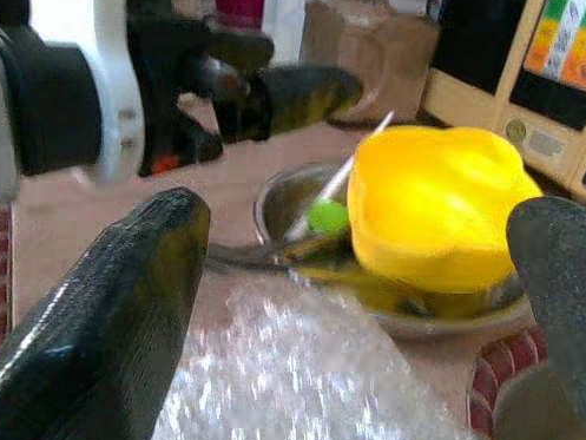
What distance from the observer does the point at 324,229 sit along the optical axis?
0.270m

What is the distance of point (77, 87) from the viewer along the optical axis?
0.145m

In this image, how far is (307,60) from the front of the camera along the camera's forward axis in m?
0.474

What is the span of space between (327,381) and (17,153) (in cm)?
11.9

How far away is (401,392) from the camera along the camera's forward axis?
0.513 feet

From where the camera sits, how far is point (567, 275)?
7.9 cm

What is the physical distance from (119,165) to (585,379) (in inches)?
5.50

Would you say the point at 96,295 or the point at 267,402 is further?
the point at 267,402

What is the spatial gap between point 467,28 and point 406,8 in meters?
0.063

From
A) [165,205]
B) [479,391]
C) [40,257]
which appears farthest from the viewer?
[40,257]

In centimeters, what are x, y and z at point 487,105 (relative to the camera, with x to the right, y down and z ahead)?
(17.3, -10.1, 40.6)

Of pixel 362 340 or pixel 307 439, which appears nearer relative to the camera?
pixel 307 439

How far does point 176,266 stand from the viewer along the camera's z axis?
0.080 metres

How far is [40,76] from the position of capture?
13.9cm

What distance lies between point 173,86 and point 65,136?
0.039 m

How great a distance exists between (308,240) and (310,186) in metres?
0.055

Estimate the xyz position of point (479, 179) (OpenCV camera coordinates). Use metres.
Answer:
(0.111, -0.024, 0.274)

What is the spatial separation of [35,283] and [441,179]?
22.7 cm

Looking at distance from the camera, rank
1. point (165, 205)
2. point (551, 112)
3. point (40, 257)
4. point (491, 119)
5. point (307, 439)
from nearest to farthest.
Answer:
1. point (165, 205)
2. point (307, 439)
3. point (40, 257)
4. point (551, 112)
5. point (491, 119)

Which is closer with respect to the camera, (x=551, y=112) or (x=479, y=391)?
(x=479, y=391)

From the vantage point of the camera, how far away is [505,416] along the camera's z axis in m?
0.240

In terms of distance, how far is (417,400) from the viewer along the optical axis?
0.506ft

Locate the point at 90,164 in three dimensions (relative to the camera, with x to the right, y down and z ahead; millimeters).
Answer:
(-68, -19, 162)
